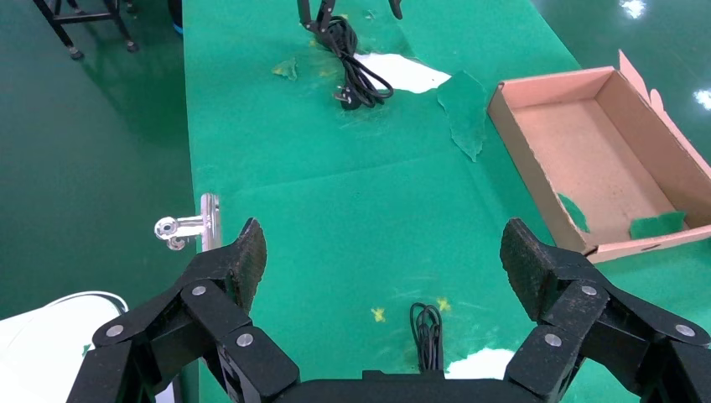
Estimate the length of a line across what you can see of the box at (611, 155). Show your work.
Physical size ≈ 18.9 cm
Opposite edges: (532, 197), (673, 124)
Size in pixels = √((673 − 532)² + (197 − 124)²) = 159 px
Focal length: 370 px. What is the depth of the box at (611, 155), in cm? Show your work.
Depth = focal length × physical size ÷ size in pixels = 370 × 18.9 ÷ 159 = 44.0 cm
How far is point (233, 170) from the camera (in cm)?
43.7
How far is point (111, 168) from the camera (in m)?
1.226
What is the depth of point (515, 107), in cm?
50.4
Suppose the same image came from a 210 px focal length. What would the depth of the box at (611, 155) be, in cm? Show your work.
Depth = focal length × physical size ÷ size in pixels = 210 × 18.9 ÷ 159 = 25.0 cm
